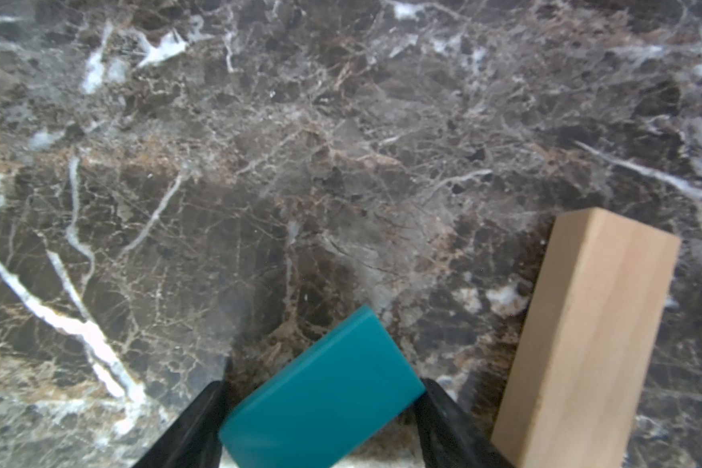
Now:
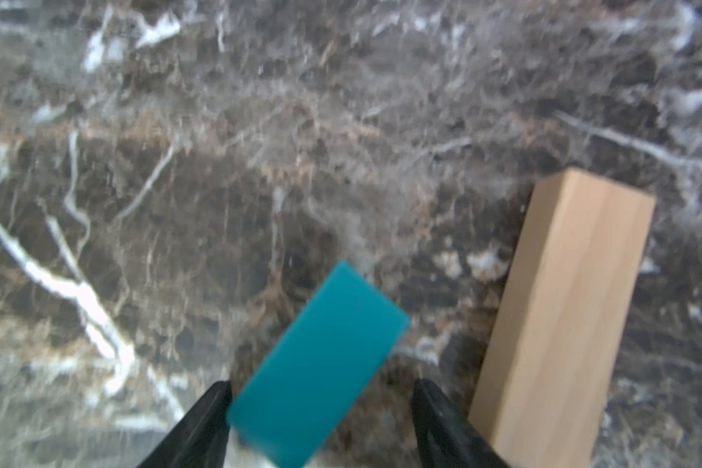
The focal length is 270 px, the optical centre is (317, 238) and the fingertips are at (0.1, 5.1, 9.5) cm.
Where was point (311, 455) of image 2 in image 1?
out of view
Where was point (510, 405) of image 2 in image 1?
[534, 449]
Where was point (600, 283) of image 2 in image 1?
[625, 326]
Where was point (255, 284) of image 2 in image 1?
[269, 320]
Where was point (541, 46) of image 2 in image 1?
[564, 71]
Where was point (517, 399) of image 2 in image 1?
[540, 443]
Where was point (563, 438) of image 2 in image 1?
out of view
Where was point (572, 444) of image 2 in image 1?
out of view
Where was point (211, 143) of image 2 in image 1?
[222, 171]
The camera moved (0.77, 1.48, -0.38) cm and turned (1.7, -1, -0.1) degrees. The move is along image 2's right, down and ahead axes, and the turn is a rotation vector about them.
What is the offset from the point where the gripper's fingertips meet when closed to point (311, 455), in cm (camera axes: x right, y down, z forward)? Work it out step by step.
Match in image 1: out of view, so can't triangulate
Depth ≈ 7.8 cm
Right of the camera ≈ -0.2 cm
Down from the camera ≈ 5.8 cm
Offset = (right, down, depth) − fingertips = (-0.2, 5.8, 7.8) − (0.1, 5.1, 9.5) = (-0.3, 0.7, -1.7) cm
Between the fingers? yes
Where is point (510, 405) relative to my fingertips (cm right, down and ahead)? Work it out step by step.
Match in image 1: (534, 449)
Lens distortion: small
Corrected for the turn = (534, 449) rotated by (-1.7, 1, 0.1) degrees = (547, 466)
Shift in y = 466 − 405 = 61 px
Pixels from centre = 466 − 238 = 228 px
Depth = (focal length × move down − pixels from centre × move ahead) ÷ shift = (270 × 1.48 − 228 × (-0.38)) ÷ 61 = (399.6 − (-86.64)) ÷ 61 = 486.24 ÷ 61 = 8.0 cm
Right of the camera ≈ 5.7 cm
Down from the camera ≈ 4.6 cm
Offset = (right, down, depth) − fingertips = (5.7, 4.6, 8.0) − (0.1, 5.1, 9.5) = (5.6, -0.5, -1.5) cm
Between the fingers? no
